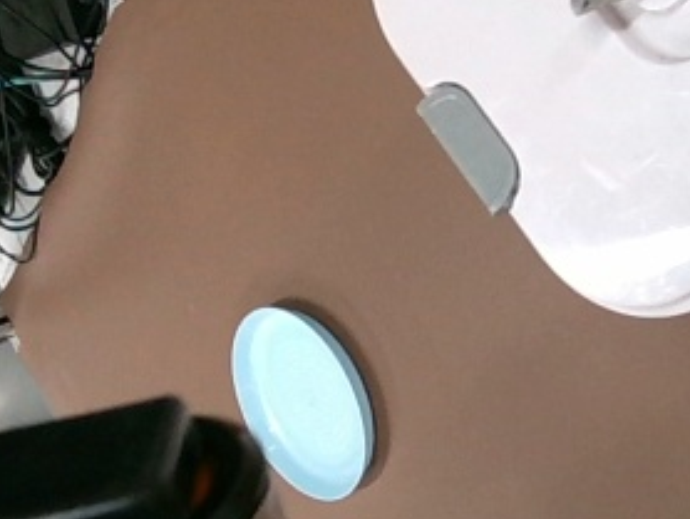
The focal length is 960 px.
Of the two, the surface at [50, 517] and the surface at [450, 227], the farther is the surface at [450, 227].
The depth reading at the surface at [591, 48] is 39cm.
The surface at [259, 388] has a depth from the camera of 92cm.
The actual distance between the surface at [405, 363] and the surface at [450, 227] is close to 14cm.
